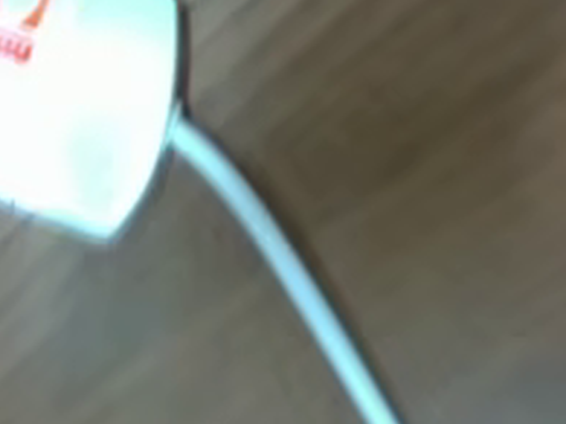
### Which one's nearer, the surface at x=18, y=36 or the surface at x=396, y=219?
The surface at x=18, y=36

### How far does the camera sit from the surface at x=288, y=225, in centimeters?
27.1 centimeters

### Compare the depth of the surface at x=445, y=300 and the surface at x=146, y=137. Which is farther?
The surface at x=445, y=300

### Is the surface at x=381, y=97 out past 50 centimeters from the camera? Return a boolean.
False

### In this photo, does the surface at x=445, y=227 lie less than 70 centimeters from the point the shot was taken from? Return a boolean.
True

